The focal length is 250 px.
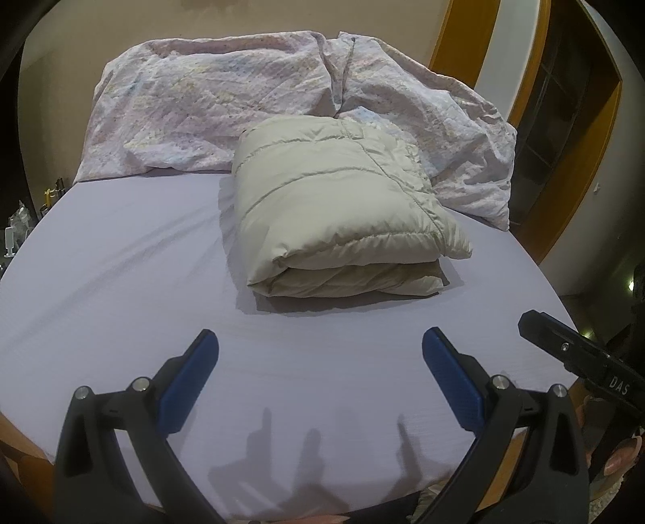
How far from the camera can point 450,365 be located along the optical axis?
8.2 cm

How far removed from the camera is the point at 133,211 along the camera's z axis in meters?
0.290

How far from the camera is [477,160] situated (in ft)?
1.634

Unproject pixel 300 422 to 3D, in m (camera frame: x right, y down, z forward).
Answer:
(-0.017, 0.126, 0.166)

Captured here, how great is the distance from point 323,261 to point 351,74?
0.455m

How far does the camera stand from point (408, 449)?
0.161 m

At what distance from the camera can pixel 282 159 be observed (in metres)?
0.269

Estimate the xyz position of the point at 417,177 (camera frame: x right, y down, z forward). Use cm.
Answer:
(13.8, -12.3, 32.5)

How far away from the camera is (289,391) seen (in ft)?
0.603

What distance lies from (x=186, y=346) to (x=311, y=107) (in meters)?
0.458

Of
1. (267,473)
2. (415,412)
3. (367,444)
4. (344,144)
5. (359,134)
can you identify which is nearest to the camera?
(267,473)

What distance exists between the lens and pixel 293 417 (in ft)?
0.553

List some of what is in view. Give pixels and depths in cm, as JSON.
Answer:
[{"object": "lilac bed sheet", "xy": [121, 282], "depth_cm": 20.5}, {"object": "puffy beige padded jacket", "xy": [342, 209], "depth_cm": 21.6}]

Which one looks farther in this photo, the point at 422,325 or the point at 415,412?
the point at 422,325

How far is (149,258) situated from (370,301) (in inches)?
10.49

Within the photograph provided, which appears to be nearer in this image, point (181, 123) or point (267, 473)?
point (267, 473)

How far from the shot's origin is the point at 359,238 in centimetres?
21.2

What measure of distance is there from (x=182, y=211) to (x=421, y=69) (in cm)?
59.2
